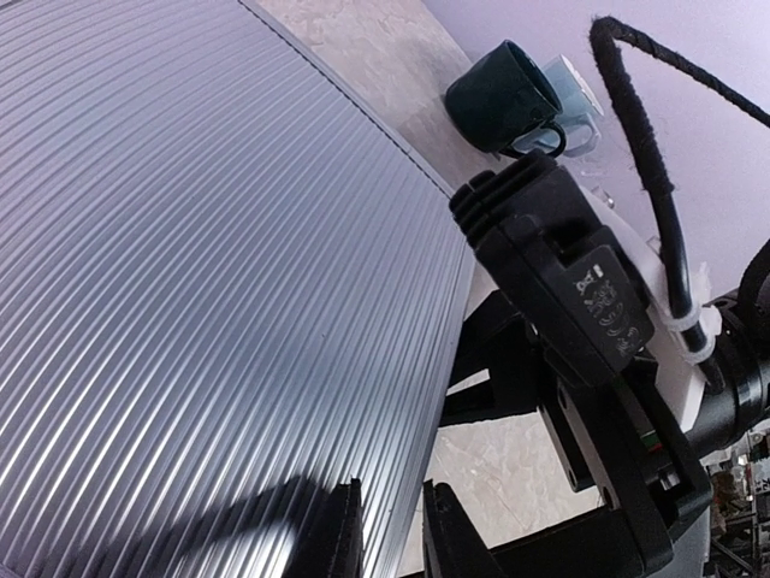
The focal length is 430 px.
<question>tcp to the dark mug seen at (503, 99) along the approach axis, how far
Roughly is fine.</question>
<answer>13in</answer>
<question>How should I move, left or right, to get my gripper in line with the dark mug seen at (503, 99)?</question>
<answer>right</answer>
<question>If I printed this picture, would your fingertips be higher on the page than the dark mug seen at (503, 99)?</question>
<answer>no</answer>
